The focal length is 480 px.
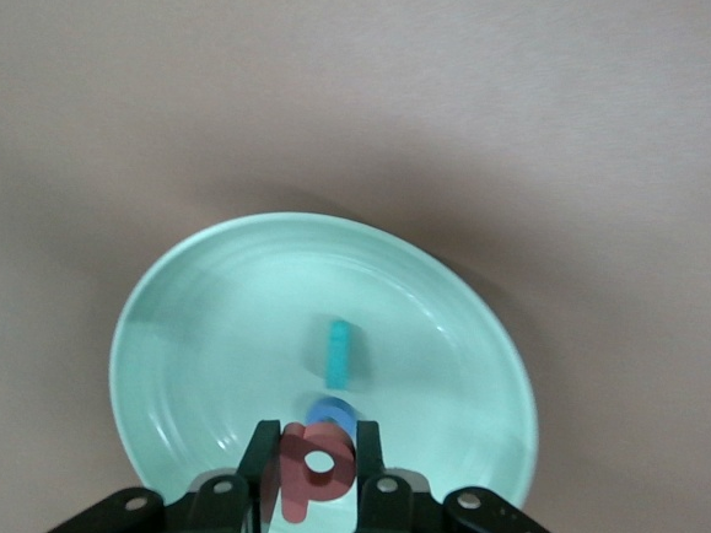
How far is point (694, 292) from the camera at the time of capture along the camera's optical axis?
0.195 metres

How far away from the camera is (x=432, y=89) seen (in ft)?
0.628

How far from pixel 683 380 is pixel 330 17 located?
21.3 centimetres

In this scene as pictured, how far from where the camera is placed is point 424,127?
0.196m

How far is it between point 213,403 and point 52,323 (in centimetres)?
10.2

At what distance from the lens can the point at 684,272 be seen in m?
0.193

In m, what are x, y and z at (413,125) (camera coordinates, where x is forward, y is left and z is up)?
(0.196, -0.024, 0.058)

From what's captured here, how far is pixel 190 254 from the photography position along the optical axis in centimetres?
20.7

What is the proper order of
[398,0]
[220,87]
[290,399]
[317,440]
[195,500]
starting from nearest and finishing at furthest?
1. [195,500]
2. [317,440]
3. [398,0]
4. [220,87]
5. [290,399]

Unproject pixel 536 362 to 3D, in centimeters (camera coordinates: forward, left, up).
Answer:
(21.5, -8.1, -4.3)

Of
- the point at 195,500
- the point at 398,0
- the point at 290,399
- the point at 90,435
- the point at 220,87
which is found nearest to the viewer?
the point at 195,500

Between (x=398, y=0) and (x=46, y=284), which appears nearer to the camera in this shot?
(x=398, y=0)

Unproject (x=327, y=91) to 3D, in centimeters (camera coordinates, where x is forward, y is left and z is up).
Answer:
(19.9, 1.2, 7.3)

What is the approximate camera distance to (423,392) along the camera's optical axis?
0.223 metres

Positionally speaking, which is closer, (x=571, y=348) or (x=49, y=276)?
(x=571, y=348)

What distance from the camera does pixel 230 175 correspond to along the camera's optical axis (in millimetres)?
216

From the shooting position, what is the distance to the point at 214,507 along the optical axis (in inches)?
4.22

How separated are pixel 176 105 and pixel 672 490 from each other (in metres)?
0.287

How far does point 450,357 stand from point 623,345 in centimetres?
7.4

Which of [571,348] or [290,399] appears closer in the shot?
[571,348]

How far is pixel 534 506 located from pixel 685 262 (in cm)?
13.6

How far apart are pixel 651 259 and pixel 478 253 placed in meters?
0.069

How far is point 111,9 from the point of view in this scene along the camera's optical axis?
205mm
